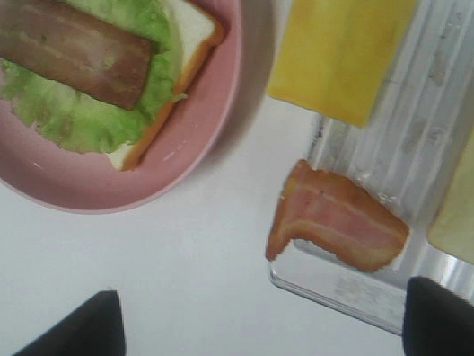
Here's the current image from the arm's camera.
1. To put the sandwich at x=97, y=93 on the opposite side of the bacon strip at x=324, y=210 in the camera's view, should it be moved right or left?
right
2. Which edge of the image, right or left, is the sandwich at x=97, y=93 closer to than the gripper is?
left
3. I want to add a text label beside the bacon strip at x=324, y=210 on its side away from the gripper. Should it go to the left or right of the bacon strip at x=324, y=210?
right
4. Which side of the photo, bottom or top, should a crop start from so that the bacon strip at x=324, y=210 disappears before the sandwich at x=97, y=93?
bottom
